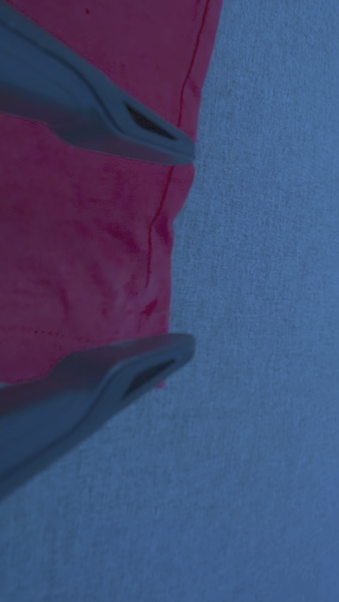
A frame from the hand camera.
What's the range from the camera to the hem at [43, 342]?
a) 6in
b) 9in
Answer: a
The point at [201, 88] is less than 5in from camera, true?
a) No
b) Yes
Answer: a
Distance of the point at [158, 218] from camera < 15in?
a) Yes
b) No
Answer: a
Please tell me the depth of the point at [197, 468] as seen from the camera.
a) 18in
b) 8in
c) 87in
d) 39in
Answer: b
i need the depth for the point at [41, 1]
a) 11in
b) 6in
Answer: b
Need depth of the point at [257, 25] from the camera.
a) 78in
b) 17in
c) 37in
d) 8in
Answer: d
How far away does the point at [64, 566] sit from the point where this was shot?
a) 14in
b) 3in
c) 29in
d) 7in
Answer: d
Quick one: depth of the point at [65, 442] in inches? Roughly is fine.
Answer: 3in
